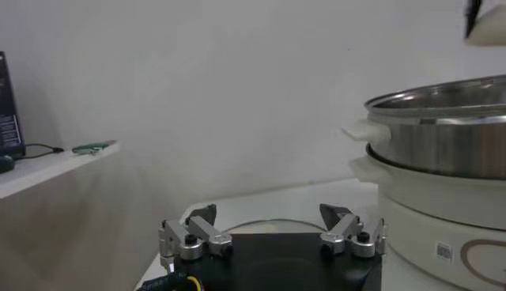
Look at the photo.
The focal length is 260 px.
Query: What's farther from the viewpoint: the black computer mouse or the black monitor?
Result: black monitor
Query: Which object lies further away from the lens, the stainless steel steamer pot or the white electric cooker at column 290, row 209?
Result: white electric cooker
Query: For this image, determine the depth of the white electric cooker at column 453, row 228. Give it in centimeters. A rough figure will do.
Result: 29
